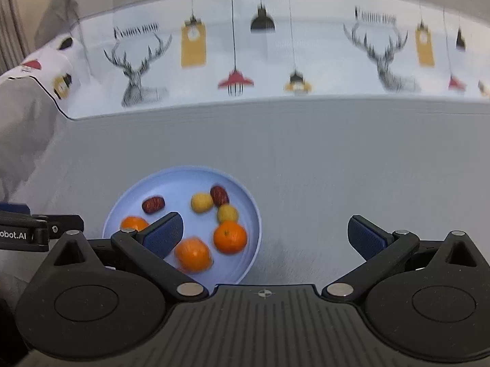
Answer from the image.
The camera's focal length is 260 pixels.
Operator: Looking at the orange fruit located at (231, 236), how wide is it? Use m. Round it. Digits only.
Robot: 0.04
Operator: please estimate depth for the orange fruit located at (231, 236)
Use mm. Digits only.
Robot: 261
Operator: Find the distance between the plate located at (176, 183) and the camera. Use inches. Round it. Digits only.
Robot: 13
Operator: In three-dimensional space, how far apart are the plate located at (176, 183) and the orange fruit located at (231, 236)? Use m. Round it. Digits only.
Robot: 0.13
